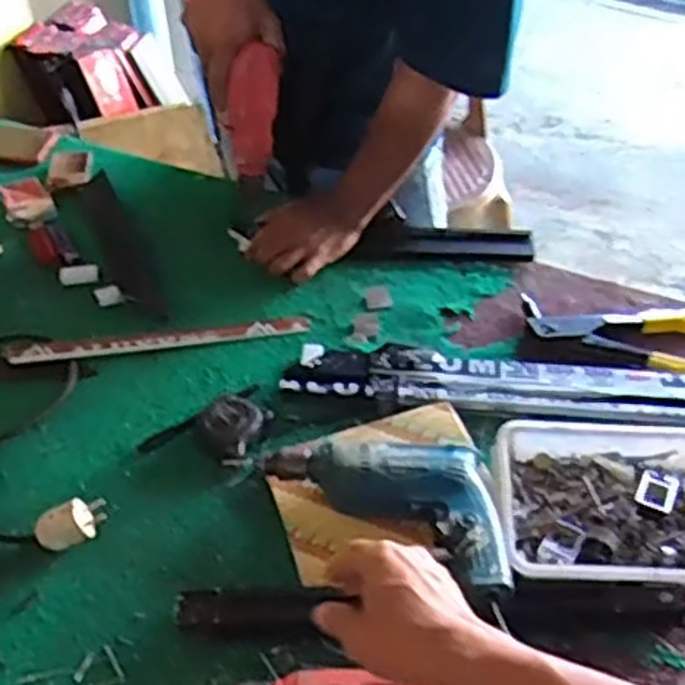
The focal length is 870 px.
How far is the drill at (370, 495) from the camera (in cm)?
83.0
